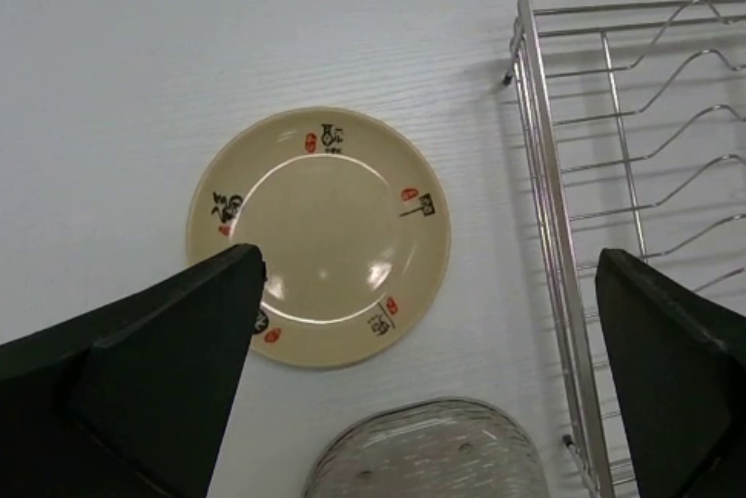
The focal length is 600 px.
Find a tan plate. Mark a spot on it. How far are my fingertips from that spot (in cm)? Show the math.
Where the fingertips would meet: at (425, 261), depth ≈ 14.9 cm
Tan plate: at (327, 188), depth ≈ 36.9 cm
Ahead = object depth − fingertip depth = 36.9 − 14.9 = 22.0 cm
Right of the fingertips ≈ -6.8 cm
Down from the fingertips ≈ -2.0 cm
Straight-line distance = √(ahead² + right² + down²) = √(22.0² + (-6.8)² + (-2.0)²) = 23.1 cm
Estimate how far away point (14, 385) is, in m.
0.068
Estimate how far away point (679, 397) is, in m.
0.096
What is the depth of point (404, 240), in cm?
37.2
